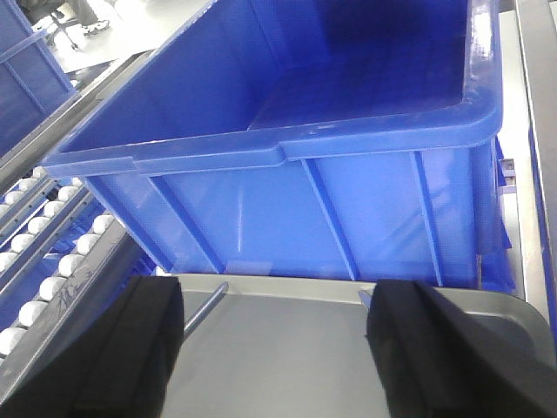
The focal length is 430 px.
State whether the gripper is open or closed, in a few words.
It is open.
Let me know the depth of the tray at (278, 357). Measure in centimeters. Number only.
33.5
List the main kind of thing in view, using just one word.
Bins
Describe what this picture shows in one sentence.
A gripper's two dark, blurry fingers reach over a grey tray next to an empty-looking blue plastic bin, with rails of white rollers on the left.
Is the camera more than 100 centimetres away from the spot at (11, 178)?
No.
